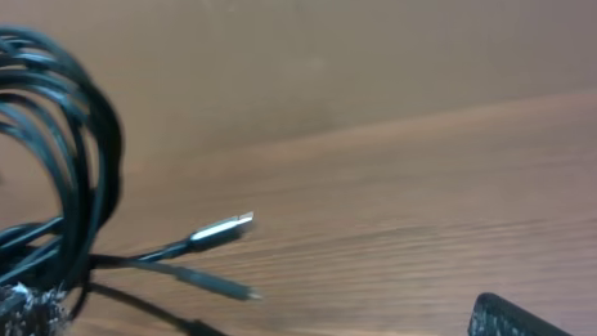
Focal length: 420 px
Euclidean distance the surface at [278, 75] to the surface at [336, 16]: 124 mm
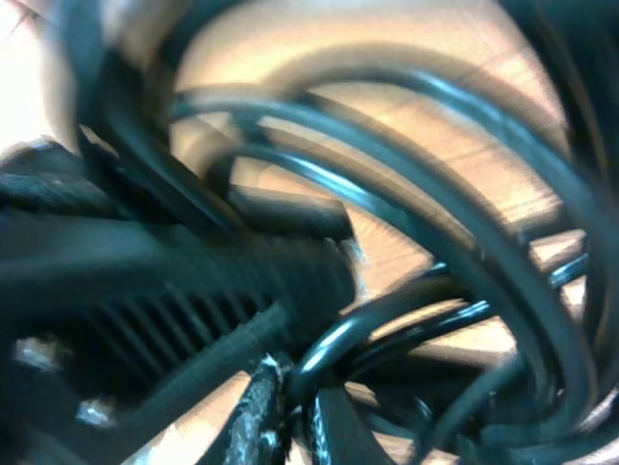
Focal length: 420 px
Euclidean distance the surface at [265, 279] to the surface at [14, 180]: 61 mm
